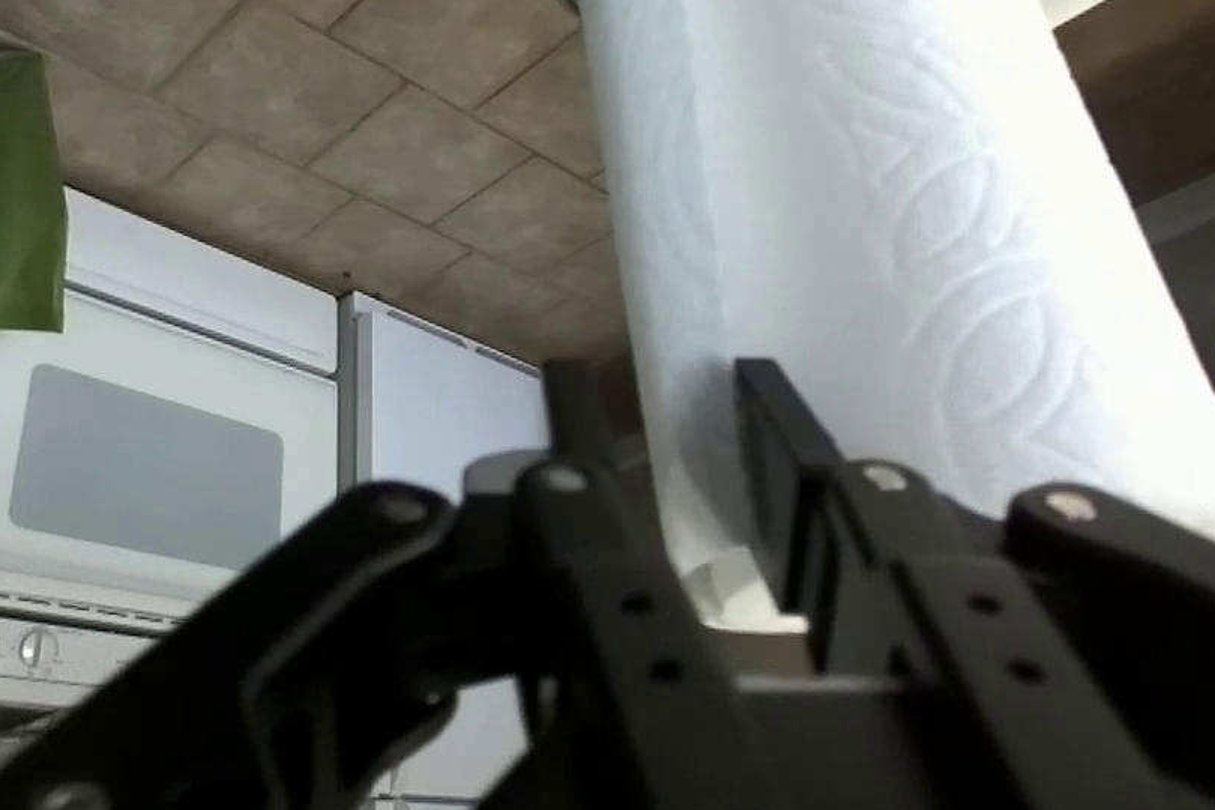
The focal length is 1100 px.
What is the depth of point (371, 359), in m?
2.307
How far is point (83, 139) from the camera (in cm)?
193.3
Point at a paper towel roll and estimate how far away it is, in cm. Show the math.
Location: (877, 233)
Edges: (613, 204), (1093, 129)
Span in pixels = sqrt((1093 - 613)^2 + (204 - 129)^2) = 486 px
True span: about 8.0 cm
Depth = focal length * true span / span in pixels = 1100 * 8.0 / 486 = 18.1 cm
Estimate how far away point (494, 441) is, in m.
2.482
